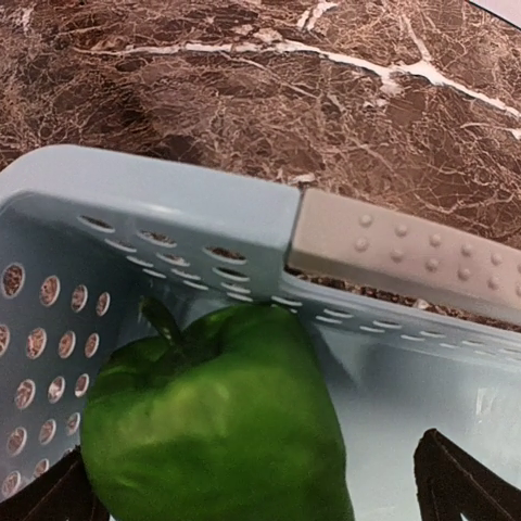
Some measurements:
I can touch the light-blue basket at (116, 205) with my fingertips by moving 2.7 cm left, 7.1 cm up and 0.1 cm back.
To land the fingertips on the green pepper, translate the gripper 1.1 cm left, 3.1 cm up and 1.4 cm back.
